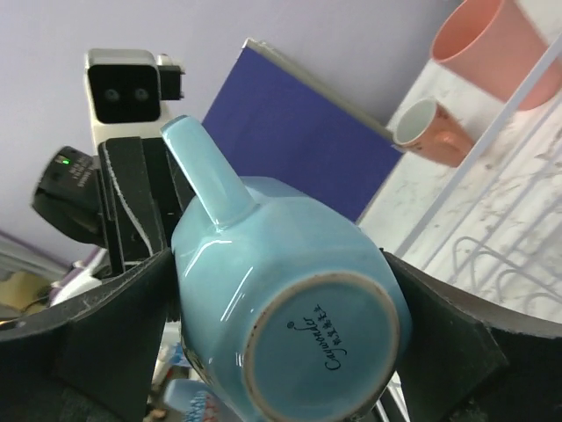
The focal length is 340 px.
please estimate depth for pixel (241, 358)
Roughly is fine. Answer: 87mm
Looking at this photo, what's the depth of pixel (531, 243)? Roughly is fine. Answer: 327mm
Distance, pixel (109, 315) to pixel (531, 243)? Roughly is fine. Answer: 374mm
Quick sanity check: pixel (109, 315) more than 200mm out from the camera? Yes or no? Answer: No
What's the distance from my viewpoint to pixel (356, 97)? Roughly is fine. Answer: 698mm
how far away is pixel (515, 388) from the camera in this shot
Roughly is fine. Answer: 61mm
